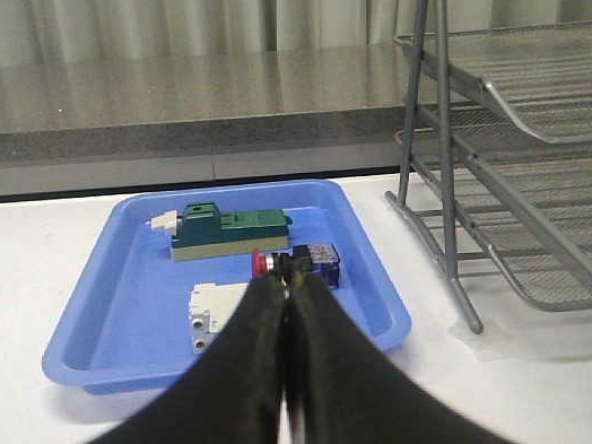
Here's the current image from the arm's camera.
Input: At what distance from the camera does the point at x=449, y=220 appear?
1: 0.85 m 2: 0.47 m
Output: 2: 0.47 m
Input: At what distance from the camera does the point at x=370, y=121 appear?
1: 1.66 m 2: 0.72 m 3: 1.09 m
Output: 2: 0.72 m
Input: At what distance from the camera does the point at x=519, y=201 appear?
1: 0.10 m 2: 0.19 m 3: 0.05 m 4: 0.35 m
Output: 4: 0.35 m
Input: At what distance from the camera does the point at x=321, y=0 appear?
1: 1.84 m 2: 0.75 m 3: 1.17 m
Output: 3: 1.17 m
